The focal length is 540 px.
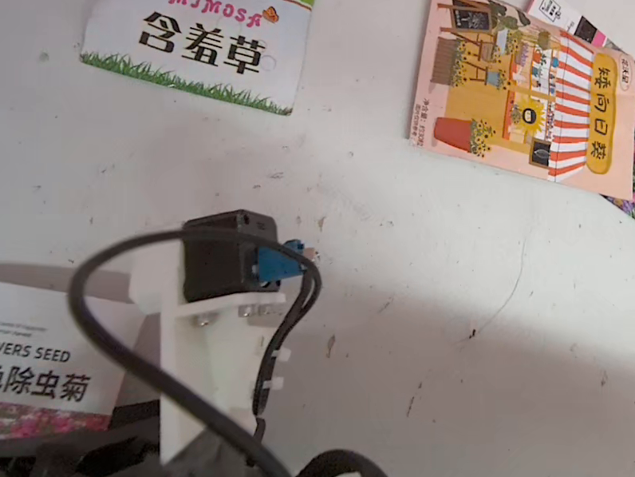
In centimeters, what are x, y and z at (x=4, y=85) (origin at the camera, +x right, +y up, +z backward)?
(-14.3, 7.3, -31.4)

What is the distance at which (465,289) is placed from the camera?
33.0cm

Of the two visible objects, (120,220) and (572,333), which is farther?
(572,333)

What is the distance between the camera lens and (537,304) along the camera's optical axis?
1.098 ft

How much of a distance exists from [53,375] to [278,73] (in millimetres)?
170

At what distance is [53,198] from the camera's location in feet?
1.022

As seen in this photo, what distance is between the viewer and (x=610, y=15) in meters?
0.363

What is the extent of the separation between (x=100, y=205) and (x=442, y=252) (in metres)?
0.178

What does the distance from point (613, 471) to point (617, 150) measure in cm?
20.4

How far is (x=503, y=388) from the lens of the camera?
0.326 meters

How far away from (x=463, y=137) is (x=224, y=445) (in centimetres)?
26.8

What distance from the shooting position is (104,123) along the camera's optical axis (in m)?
0.317

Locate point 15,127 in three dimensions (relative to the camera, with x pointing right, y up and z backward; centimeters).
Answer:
(-13.6, 5.3, -31.2)

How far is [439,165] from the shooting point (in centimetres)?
33.6

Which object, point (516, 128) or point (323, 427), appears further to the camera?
point (516, 128)

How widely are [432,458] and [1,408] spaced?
20.0cm

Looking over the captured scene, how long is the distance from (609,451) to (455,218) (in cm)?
17.5

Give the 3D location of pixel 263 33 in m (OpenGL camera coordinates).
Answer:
(-0.030, 0.112, -0.327)

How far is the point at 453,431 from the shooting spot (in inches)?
12.66

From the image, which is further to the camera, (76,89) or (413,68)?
(413,68)

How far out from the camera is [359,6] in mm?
339
